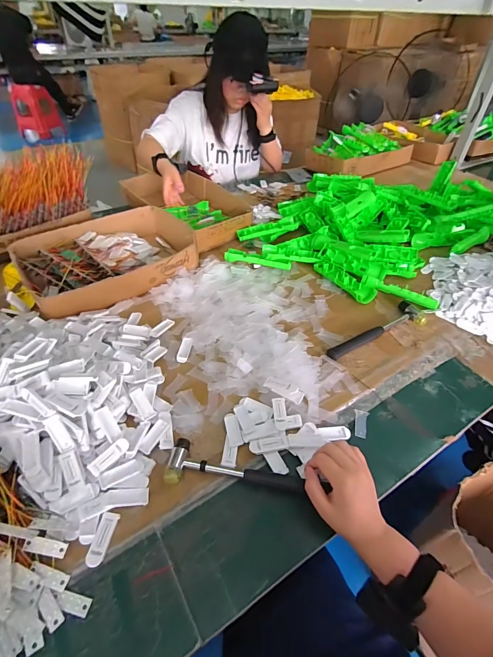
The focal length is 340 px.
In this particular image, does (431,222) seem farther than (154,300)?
Yes

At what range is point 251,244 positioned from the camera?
928 millimetres

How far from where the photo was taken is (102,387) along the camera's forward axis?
508 millimetres

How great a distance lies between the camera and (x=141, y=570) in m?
0.400

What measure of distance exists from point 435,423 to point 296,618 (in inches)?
14.82

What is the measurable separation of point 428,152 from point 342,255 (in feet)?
3.329

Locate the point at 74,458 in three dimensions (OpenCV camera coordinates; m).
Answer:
(-0.234, 0.177, 0.457)

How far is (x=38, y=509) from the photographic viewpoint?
0.419 meters

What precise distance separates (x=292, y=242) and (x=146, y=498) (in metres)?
0.675

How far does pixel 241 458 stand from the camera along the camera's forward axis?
19.49 inches

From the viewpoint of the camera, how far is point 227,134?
1.286 metres

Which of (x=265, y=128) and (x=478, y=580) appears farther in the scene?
(x=265, y=128)

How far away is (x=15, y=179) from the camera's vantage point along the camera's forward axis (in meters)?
0.821

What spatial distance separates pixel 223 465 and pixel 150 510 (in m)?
0.111

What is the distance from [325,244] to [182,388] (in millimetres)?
516

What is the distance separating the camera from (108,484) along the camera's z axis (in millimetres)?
455

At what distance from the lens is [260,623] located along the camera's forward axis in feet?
1.712

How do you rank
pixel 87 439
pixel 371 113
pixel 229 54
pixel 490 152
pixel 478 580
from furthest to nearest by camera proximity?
pixel 371 113 > pixel 490 152 > pixel 229 54 > pixel 478 580 > pixel 87 439

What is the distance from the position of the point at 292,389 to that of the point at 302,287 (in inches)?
12.64

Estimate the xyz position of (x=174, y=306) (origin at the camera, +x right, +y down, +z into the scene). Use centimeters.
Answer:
(-15.7, -4.8, 72.6)

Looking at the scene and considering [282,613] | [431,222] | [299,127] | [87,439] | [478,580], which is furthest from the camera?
[299,127]

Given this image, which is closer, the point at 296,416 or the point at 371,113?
the point at 296,416

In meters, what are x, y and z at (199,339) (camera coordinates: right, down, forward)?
(-0.092, 0.021, 0.653)
